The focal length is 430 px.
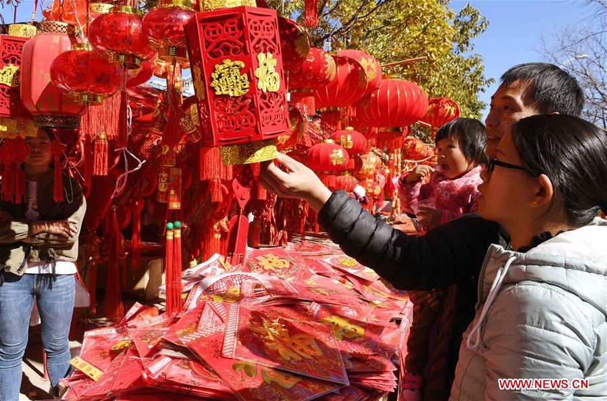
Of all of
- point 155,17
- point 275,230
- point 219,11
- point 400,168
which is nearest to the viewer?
point 219,11

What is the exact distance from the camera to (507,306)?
2.52 ft

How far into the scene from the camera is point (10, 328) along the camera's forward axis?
2248 mm

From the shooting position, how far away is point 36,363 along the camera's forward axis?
3.26 m

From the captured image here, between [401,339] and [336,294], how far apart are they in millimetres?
557

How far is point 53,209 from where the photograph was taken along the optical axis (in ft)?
7.75

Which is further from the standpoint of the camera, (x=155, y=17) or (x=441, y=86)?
(x=441, y=86)

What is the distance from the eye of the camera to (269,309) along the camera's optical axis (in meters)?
2.01

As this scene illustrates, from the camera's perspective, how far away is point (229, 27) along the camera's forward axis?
113cm

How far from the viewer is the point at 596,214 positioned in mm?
909

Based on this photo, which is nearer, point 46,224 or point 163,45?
point 163,45

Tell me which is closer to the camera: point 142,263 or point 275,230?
point 142,263

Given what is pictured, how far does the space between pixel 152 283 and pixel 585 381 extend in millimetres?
4523

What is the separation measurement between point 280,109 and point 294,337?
102 centimetres

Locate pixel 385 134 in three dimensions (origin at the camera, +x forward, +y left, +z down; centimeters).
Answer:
(555, -106, -86)

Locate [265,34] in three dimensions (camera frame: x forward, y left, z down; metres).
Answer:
(1.17, 0.10, -0.45)

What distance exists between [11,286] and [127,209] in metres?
1.55

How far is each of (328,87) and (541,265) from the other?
2941mm

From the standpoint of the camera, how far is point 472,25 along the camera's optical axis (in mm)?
11109

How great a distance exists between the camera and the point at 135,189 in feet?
12.1

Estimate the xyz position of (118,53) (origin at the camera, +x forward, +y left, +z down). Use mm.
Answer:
(1681, 726, -578)

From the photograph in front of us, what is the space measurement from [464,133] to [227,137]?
1.47m

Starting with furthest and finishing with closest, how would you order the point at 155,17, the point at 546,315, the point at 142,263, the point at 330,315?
the point at 142,263 → the point at 330,315 → the point at 155,17 → the point at 546,315
